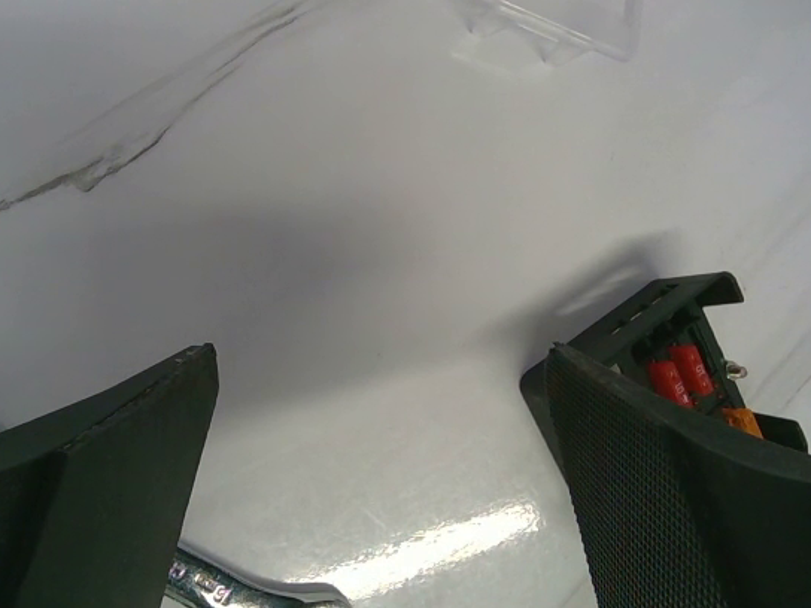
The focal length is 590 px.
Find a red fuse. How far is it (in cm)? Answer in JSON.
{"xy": [686, 355], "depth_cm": 21.0}
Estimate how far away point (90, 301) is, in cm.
17.2
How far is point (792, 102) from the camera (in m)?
0.290
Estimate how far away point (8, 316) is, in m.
0.165
